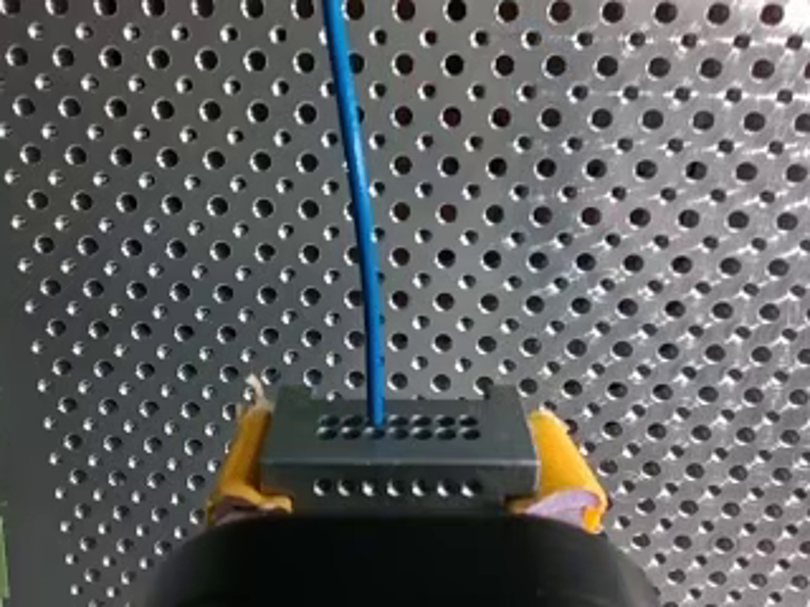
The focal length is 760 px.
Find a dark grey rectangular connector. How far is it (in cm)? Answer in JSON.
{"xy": [446, 461], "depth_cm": 10.9}
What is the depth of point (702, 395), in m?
0.351
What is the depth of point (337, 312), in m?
0.346
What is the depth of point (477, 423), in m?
0.118
